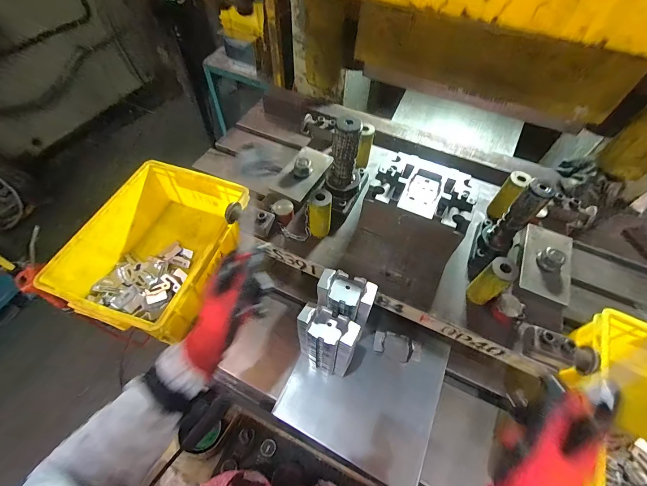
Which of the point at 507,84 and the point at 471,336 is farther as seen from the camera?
the point at 471,336

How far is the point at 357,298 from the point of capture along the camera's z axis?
487 mm

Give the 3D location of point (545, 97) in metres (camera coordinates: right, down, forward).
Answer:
(0.200, -0.131, 0.276)

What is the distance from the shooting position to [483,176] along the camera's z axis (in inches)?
33.45

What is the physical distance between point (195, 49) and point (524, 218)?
1818 millimetres

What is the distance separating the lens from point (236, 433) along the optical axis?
0.636m

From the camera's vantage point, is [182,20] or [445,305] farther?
[182,20]

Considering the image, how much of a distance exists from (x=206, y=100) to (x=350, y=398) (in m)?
1.924

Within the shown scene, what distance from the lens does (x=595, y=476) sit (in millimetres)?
402

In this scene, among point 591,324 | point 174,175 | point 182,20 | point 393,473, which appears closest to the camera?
point 393,473

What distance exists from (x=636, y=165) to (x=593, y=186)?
0.619 metres

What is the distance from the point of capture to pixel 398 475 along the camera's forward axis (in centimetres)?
49.8

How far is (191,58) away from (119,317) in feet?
5.416

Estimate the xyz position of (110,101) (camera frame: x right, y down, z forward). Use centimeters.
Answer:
(-158.7, -105.2, 229.1)

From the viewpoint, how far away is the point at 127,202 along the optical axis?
657 mm

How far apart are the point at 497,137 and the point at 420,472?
108.8cm

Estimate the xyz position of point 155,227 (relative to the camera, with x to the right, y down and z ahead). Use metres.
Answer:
(-0.415, -0.037, 0.757)

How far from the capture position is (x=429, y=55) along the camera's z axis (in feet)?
0.969

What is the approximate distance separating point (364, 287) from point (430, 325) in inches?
6.10

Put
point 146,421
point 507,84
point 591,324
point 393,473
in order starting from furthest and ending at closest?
1. point 591,324
2. point 393,473
3. point 146,421
4. point 507,84

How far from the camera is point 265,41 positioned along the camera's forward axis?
117.6 cm

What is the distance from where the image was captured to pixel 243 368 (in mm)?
595

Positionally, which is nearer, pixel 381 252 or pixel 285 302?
pixel 381 252
